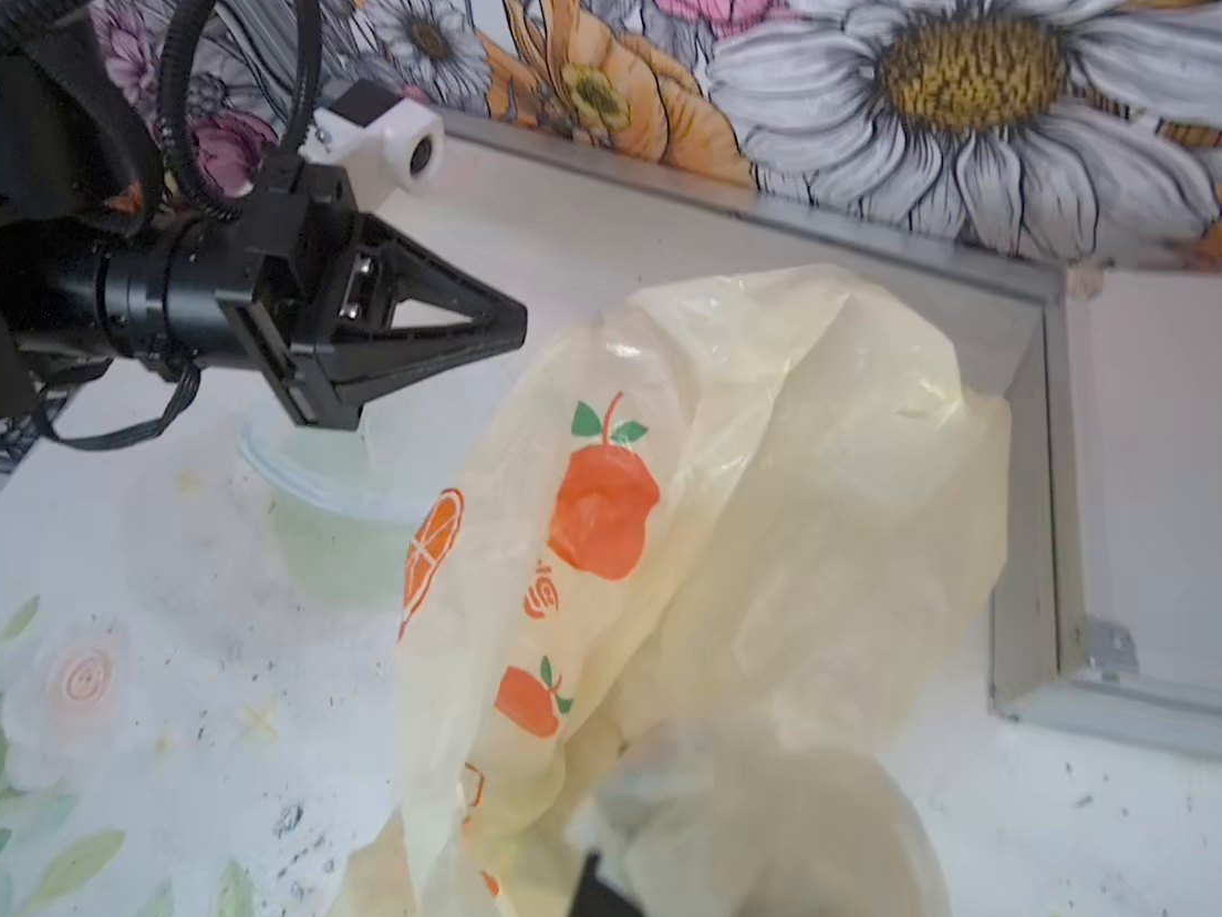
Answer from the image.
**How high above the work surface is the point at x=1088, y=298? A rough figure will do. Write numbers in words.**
Sixteen centimetres

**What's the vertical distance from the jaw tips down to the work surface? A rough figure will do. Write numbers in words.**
Thirty-five centimetres

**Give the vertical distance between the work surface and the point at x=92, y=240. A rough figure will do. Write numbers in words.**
Twenty-seven centimetres

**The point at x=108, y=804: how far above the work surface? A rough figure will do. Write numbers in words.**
Zero centimetres

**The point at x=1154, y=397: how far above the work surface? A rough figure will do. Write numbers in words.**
Sixteen centimetres

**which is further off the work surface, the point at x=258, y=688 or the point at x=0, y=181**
The point at x=0, y=181

